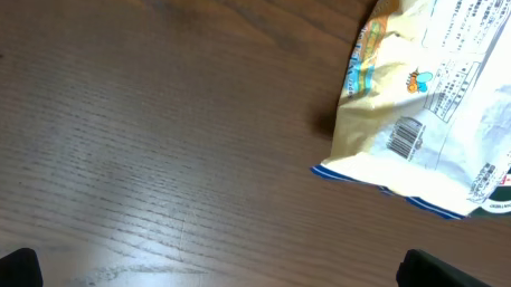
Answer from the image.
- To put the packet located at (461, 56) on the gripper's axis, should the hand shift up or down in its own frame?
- Up
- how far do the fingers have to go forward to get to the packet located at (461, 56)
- 14.2cm
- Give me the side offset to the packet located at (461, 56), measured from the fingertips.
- Right: 14.4cm
